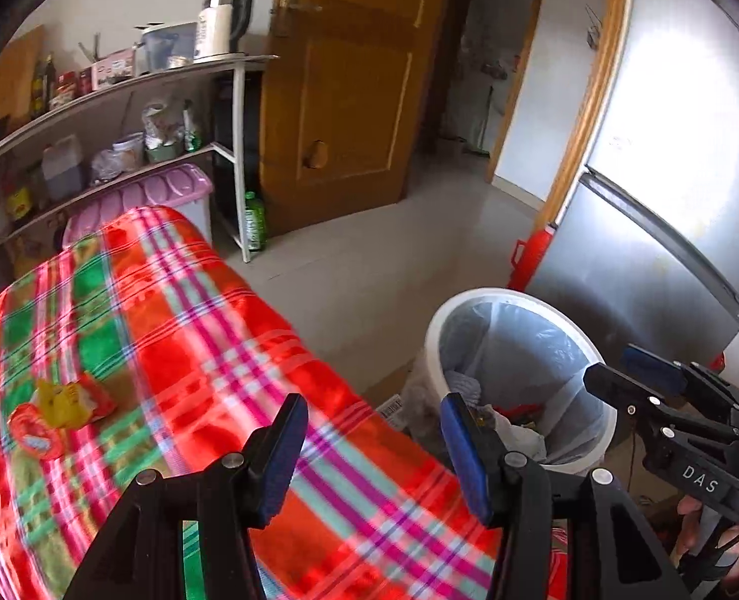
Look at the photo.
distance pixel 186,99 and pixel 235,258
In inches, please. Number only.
27.3
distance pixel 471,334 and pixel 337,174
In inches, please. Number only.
42.4
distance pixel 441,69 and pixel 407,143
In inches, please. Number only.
62.6
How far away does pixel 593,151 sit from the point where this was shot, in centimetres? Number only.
43.6
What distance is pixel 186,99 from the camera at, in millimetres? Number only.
838
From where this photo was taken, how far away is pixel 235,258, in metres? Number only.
1.097
